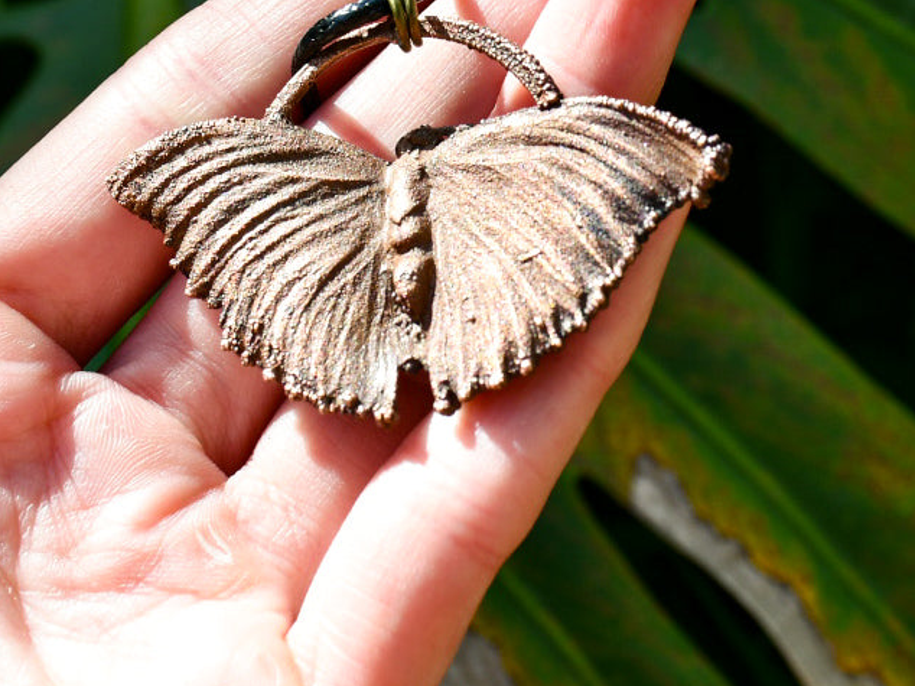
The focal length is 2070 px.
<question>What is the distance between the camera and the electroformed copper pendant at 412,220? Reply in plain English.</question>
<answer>About 7.7 inches.</answer>
